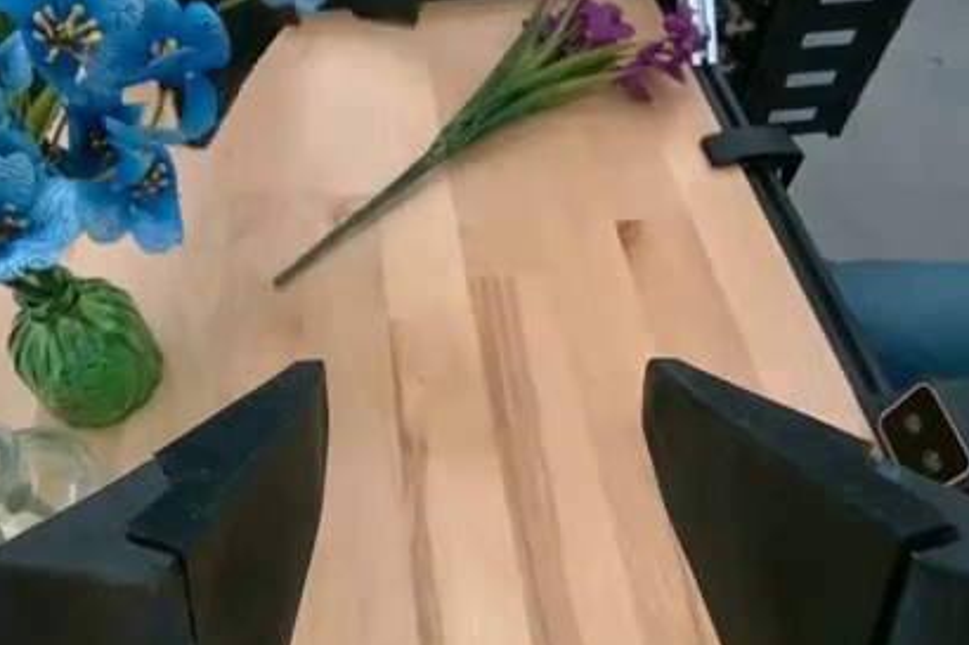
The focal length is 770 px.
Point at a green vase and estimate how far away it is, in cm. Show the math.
Location: (86, 353)
Opposite edges: (23, 377), (135, 312)
Size in pixels = sqrt((135 - 23)^2 + (377 - 312)^2) = 129 px
Physical size ≈ 5.9 cm
Distance from the camera = focal length * physical size / size in pixels = 770 * 5.9 / 129 = 35.2 cm
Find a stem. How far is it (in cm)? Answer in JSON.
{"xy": [426, 161], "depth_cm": 49.3}
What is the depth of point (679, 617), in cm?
32.6
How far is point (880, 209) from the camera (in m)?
1.51
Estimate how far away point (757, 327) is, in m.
0.41
